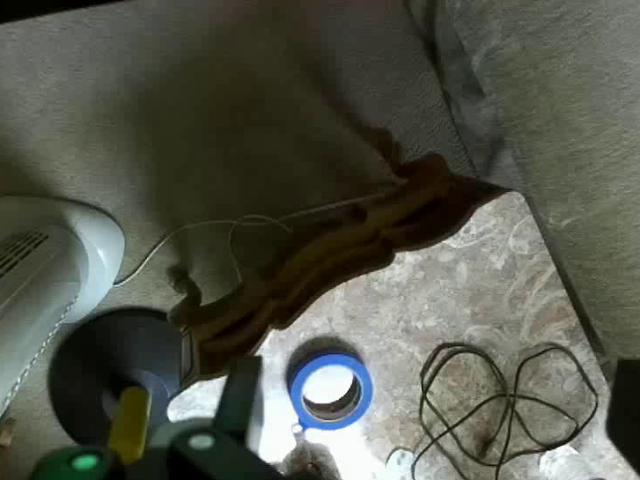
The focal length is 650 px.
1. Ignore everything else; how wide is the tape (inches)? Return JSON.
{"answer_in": 4.2}
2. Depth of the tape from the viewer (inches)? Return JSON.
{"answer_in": 33.5}
